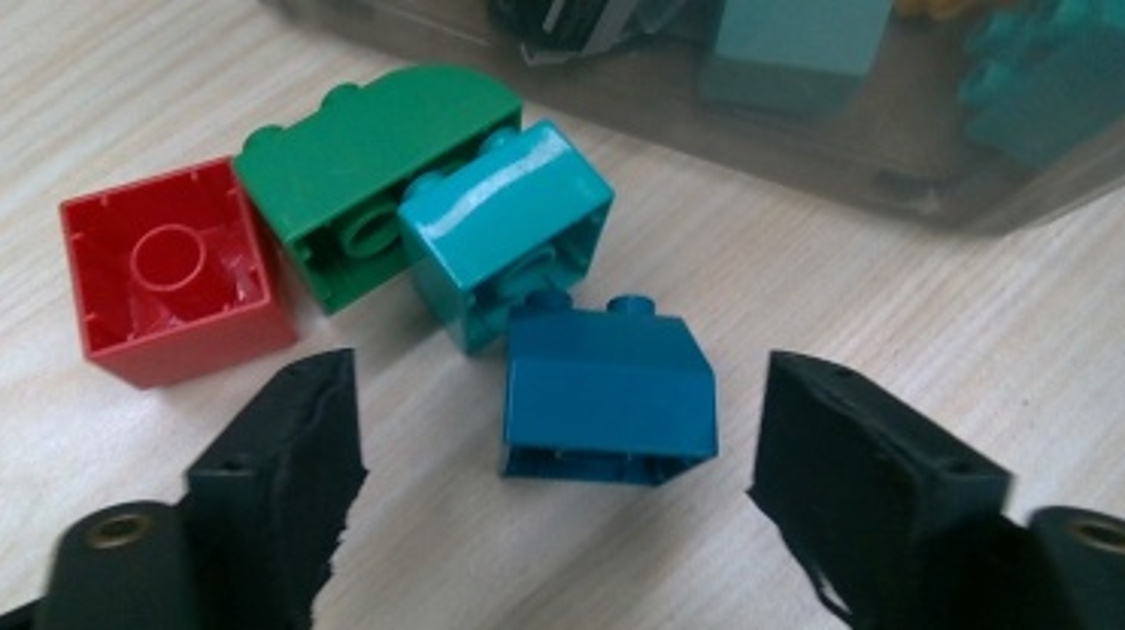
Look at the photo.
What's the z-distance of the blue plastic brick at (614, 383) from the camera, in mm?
99 mm
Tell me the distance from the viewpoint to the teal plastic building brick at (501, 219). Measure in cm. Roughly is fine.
11 cm
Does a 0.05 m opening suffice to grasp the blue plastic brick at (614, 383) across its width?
yes
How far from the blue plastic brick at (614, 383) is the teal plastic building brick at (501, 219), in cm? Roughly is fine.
3 cm
